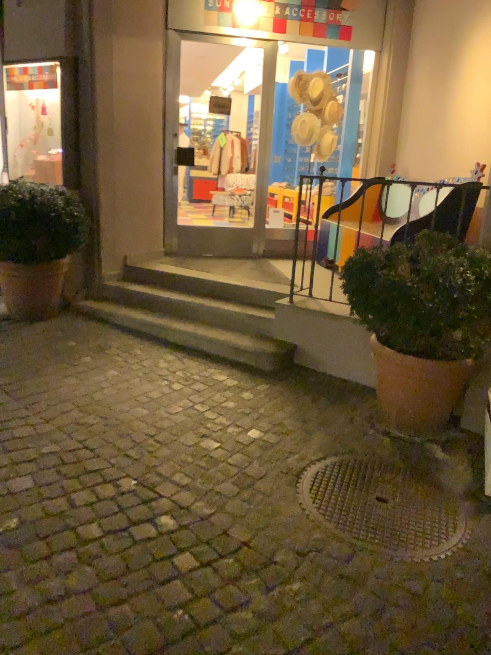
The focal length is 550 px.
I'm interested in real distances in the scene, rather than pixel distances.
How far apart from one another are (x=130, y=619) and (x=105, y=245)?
354cm

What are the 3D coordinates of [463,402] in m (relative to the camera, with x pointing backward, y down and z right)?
(-2.88, 0.43, 1.15)

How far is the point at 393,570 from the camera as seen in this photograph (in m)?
1.96

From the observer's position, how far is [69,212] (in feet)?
13.1

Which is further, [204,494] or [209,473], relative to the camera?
[209,473]

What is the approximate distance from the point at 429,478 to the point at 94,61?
12.6ft

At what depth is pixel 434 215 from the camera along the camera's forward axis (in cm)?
380

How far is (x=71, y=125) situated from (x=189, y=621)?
375 cm

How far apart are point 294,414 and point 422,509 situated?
3.05ft

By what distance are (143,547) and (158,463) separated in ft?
1.85

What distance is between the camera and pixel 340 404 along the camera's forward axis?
3248mm

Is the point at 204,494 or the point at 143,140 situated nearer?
the point at 204,494

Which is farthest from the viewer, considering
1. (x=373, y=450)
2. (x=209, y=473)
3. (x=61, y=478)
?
(x=373, y=450)

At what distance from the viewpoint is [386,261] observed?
2.75 meters

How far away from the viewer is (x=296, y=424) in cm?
295

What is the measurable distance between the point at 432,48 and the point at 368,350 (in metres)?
3.25

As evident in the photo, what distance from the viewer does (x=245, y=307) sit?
422 cm

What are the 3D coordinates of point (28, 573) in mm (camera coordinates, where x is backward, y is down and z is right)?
(-1777, 824, -705)

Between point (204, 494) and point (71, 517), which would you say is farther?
point (204, 494)

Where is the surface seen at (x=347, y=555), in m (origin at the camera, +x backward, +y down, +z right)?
(-2.01, 0.87, 0.38)

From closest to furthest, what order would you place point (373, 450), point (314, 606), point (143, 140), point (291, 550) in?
point (314, 606)
point (291, 550)
point (373, 450)
point (143, 140)

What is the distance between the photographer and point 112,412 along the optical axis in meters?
2.91

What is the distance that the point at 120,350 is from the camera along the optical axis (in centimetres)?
372
